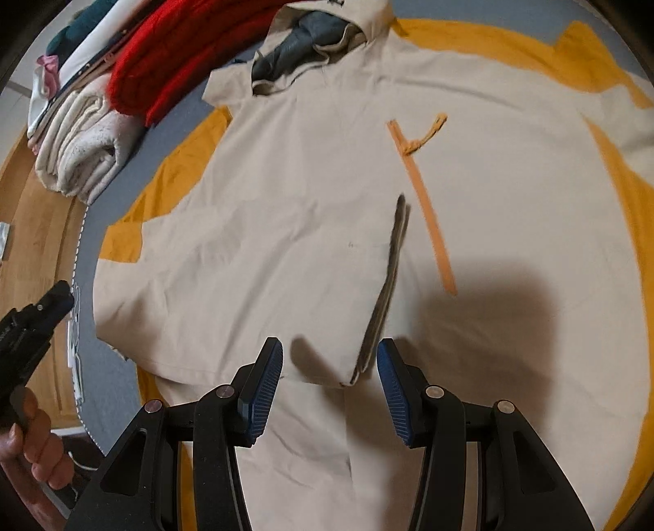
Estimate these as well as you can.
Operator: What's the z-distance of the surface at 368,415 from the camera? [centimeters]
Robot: 13.6
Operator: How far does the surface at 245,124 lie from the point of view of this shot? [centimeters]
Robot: 23.1
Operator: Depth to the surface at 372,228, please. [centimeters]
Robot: 15.2
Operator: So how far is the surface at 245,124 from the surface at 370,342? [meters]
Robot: 0.253
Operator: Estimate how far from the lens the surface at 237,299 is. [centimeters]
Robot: 18.1
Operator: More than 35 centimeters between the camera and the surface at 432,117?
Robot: No
